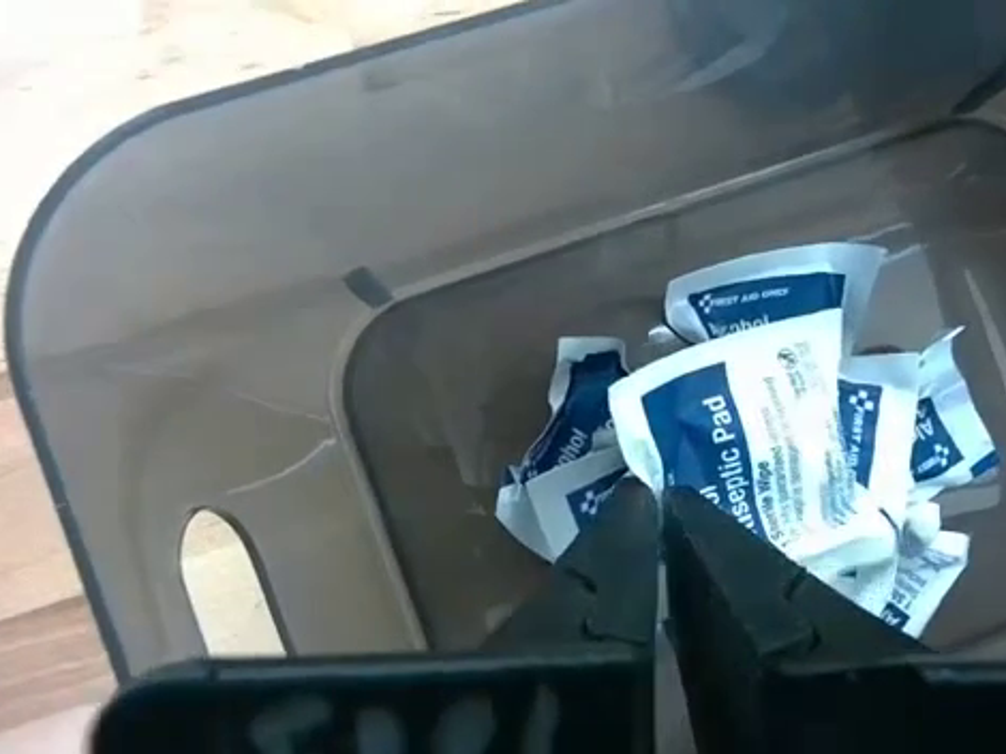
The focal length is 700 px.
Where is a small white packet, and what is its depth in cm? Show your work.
Location: (951, 450)
Endpoints: (920, 365), (957, 486)
Size in the image = √((957 - 920)² + (486 - 365)²) = 127 px
True size ≈ 2.9 cm
Depth = focal length · true size / size in the image = 700 · 2.9 / 127 = 16.0 cm
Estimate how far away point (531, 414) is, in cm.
15.5
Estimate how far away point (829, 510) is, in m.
0.136
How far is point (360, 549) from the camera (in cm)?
15.0
